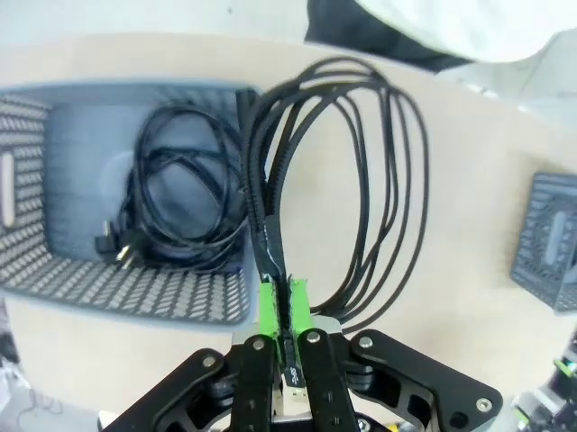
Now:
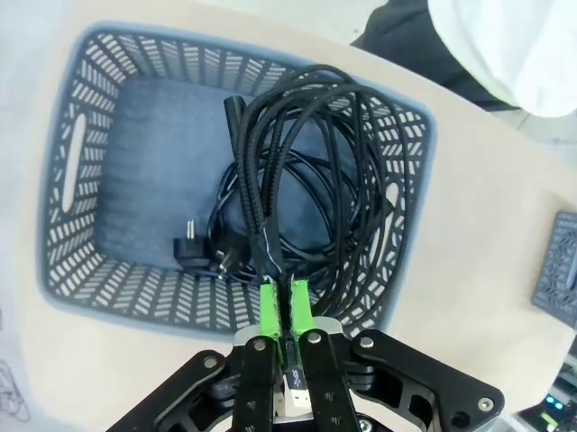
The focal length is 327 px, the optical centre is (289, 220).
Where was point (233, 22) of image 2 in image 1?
[123, 45]
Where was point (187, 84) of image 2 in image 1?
[92, 107]
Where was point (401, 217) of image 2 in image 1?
hidden
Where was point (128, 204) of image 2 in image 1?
[64, 212]
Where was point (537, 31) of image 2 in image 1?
out of view
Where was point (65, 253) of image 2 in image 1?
[14, 255]
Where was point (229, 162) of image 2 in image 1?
[132, 167]
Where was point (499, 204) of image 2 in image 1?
[444, 171]
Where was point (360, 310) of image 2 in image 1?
[236, 294]
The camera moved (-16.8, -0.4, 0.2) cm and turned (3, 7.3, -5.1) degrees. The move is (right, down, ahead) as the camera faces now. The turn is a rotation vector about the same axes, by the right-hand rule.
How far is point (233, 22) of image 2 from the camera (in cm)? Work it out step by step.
In image 1: (123, 45)
Lens distortion: too large to triangulate
Estimated depth ≈ 31.5 cm
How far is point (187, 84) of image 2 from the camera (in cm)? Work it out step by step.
In image 1: (92, 107)
Lens distortion: too large to triangulate
Estimated depth ≈ 31.4 cm
